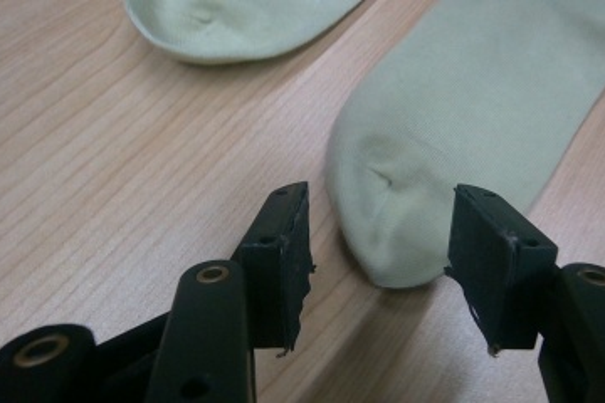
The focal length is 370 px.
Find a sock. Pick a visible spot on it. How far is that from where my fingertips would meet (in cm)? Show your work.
Where the fingertips would meet: at (379, 226), depth ~ 11.4 cm
Sock: at (464, 113), depth ~ 13.6 cm
Ahead = object depth - fingertip depth = 13.6 - 11.4 = 2.2 cm
Right of the fingertips ~ 3.4 cm
Down from the fingertips ~ -4.1 cm
Total distance = sqrt(ahead**2 + right**2 + down**2) = sqrt(2.2**2 + 3.4**2 + (-4.1)**2) = 5.8 cm
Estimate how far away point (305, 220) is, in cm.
9.4
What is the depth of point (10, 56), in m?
0.143
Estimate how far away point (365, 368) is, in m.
0.108
